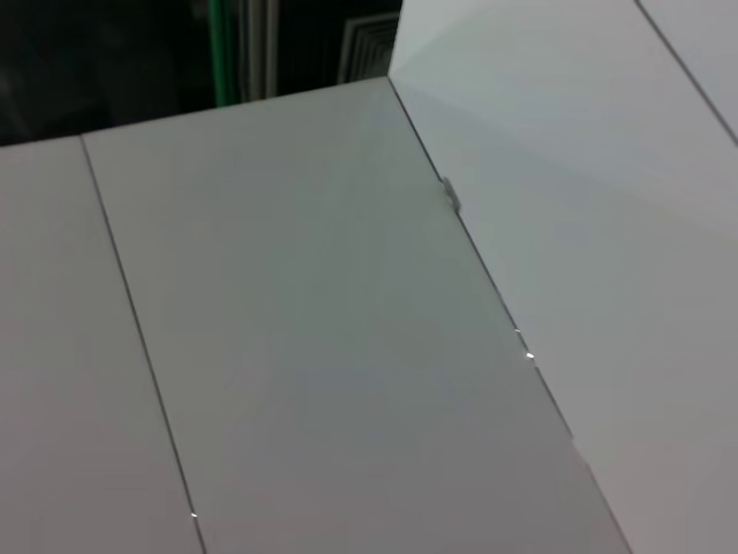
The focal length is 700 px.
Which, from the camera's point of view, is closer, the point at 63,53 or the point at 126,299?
the point at 126,299

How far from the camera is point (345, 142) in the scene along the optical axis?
2.935 feet

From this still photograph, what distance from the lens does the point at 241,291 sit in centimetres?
77.2

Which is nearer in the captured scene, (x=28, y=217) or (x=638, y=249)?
(x=638, y=249)

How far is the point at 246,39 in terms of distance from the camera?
8.524 ft

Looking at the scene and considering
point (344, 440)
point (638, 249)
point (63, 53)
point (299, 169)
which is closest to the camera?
point (638, 249)

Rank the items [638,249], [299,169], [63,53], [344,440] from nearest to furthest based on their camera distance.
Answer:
1. [638,249]
2. [344,440]
3. [299,169]
4. [63,53]

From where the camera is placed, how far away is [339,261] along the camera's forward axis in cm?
81.3

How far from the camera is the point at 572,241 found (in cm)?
65.6

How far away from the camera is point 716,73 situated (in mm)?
444

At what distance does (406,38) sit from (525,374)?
1.443 ft

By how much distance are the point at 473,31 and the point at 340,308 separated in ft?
1.07

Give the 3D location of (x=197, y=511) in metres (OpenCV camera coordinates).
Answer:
(-0.167, 0.218, 0.657)

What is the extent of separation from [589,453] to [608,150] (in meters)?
0.33

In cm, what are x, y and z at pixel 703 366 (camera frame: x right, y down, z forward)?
(24.9, 6.7, 53.6)

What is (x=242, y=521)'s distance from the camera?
66.1cm

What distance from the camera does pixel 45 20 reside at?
246.5cm

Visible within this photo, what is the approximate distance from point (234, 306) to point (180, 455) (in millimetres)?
167

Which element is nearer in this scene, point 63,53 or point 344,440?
point 344,440

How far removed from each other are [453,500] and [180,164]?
0.49 m

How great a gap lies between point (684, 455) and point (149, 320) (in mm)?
528

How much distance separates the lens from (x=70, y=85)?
8.910ft

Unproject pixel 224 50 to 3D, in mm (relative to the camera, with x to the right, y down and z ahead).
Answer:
(-568, -852, 2622)
